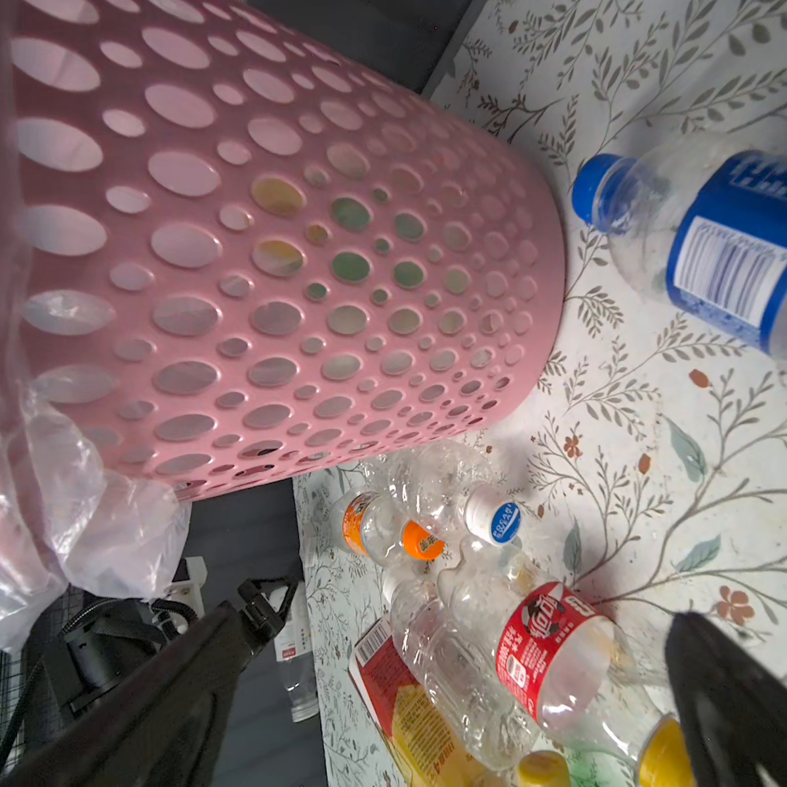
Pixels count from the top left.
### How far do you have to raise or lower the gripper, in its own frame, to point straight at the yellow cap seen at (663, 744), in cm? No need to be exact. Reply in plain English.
For the arm to point straight at the yellow cap seen at (663, 744), its up/down shift in the end effector's frame is 12cm down.

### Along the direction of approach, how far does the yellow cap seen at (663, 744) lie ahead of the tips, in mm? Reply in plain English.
In the gripper's forward direction, the gap from the tips to the yellow cap seen at (663, 744) measures 40mm.

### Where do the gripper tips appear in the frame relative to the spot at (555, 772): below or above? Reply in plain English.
In the frame, the gripper tips are above the spot at (555, 772).

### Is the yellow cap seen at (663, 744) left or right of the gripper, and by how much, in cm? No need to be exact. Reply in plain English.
The side offset from the fingertips to the yellow cap seen at (663, 744) works out to 9cm to the right.

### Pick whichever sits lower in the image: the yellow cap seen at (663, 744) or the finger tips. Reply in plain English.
The yellow cap seen at (663, 744) is lower in the image.

